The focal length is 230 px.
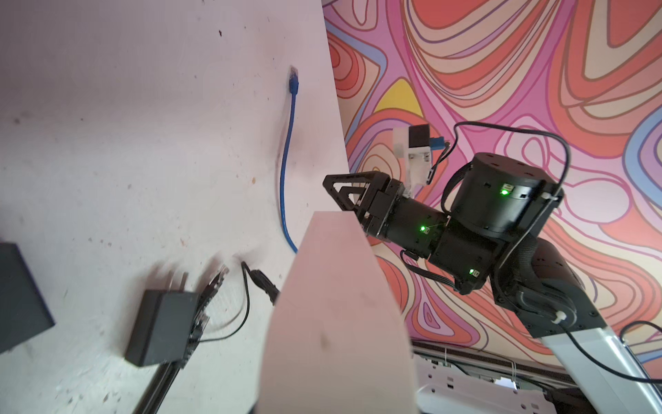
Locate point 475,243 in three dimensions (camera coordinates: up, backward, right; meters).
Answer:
(-0.038, -0.237, 0.146)

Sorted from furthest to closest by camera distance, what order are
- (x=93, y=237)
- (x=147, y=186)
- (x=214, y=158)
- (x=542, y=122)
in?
(x=542, y=122), (x=214, y=158), (x=147, y=186), (x=93, y=237)

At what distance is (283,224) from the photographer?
1.139ft

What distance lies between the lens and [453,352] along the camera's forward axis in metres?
0.691

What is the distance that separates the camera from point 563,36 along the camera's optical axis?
40.1 cm

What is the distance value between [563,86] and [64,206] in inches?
26.93

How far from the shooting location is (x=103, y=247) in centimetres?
17.1

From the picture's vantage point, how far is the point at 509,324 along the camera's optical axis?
1.964 ft

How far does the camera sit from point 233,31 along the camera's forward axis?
0.284m

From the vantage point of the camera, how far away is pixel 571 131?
433 millimetres

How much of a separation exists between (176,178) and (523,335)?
81.3 centimetres

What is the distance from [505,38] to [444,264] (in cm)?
44.5

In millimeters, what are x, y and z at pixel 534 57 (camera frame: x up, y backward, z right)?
(250, -425, 369)

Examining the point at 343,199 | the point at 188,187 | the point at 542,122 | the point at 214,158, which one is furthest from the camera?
the point at 542,122

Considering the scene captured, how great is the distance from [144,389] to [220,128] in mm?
235

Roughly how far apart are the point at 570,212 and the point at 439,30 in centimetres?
43.8

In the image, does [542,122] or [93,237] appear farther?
[542,122]

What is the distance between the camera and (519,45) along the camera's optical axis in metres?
0.428

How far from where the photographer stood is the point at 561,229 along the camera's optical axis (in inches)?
19.18

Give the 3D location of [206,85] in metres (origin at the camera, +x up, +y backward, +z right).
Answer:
(0.119, -0.249, -0.137)

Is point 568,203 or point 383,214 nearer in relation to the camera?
point 383,214

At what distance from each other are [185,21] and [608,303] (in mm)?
864

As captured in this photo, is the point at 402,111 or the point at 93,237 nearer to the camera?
the point at 93,237
